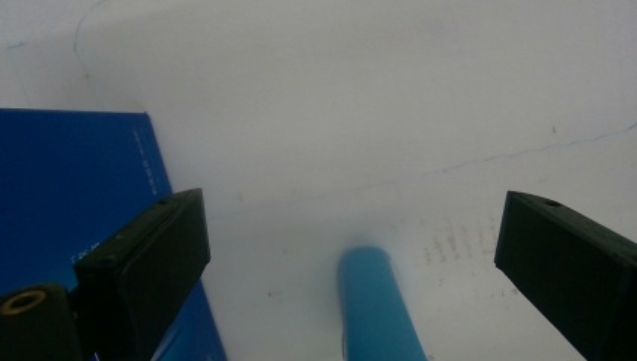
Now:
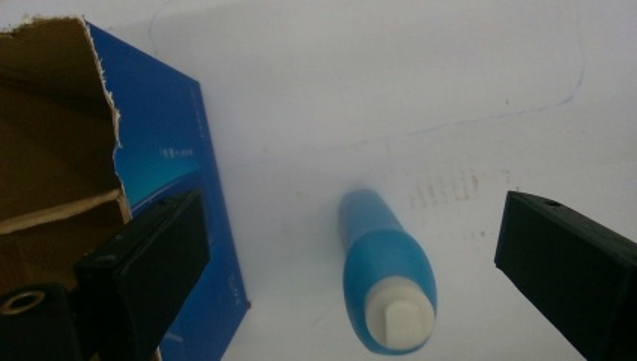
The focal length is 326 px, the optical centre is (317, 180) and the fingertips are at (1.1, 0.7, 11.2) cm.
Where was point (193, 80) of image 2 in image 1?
[137, 115]
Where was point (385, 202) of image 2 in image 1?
[394, 258]
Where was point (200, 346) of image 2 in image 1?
out of view
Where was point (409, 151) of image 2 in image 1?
[425, 196]
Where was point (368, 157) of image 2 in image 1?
[373, 204]
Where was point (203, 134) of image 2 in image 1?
[156, 189]
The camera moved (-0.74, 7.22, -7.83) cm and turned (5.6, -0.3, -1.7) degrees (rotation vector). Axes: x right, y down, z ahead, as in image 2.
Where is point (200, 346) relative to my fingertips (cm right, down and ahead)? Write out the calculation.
Same point in image 1: out of view, so can't triangulate
Depth ≈ 24.6 cm
Right of the camera ≈ -8.9 cm
Down from the camera ≈ 12.7 cm
Offset = (right, down, depth) - fingertips = (-8.9, 12.7, 24.6) - (1.1, 0.7, 11.2) = (-10.0, 12.0, 13.4) cm
Would the fingertips close on that exact spot? no
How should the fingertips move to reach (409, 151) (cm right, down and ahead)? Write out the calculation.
Same point in image 1: (425, 196)
Lens distortion: small
With the camera's turn undone = (425, 196) rotated by (-5.6, 0.3, 1.7) degrees = (427, 232)
Disparity in y = 232 - 151 = 81 px
Pixels from centre = 232 - 180 = 52 px
Depth = (focal length * move down - pixels from centre * move ahead) / disparity = (326 * 7.22 - 52 * (-7.83)) / 81 = (2353.72 - (-407.16)) / 81 = 2760.88 / 81 = 34.1 cm
Right of the camera = (x - centre x) * depth / focal length = (409 - 317) * 34.1 / 326 = 9.6 cm
Down from the camera = (y - centre y) * depth / focal length = (151 - 180) * 34.1 / 326 = -3.0 cm
Offset = (right, down, depth) - fingertips = (9.6, -3.0, 34.1) - (1.1, 0.7, 11.2) = (8.5, -3.7, 22.9) cm
Would the fingertips close on that exact spot? no
